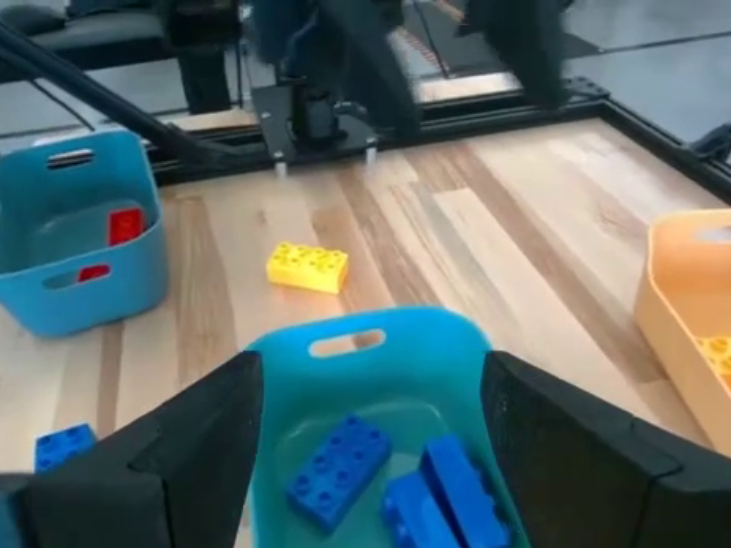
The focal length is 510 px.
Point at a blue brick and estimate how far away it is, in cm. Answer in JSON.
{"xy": [450, 474], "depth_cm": 27.5}
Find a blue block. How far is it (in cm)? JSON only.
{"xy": [327, 484], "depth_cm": 28.6}
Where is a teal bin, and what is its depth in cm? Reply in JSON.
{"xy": [63, 182], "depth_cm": 51.4}
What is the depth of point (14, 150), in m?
0.485
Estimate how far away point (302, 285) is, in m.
0.439
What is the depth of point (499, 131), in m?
0.632
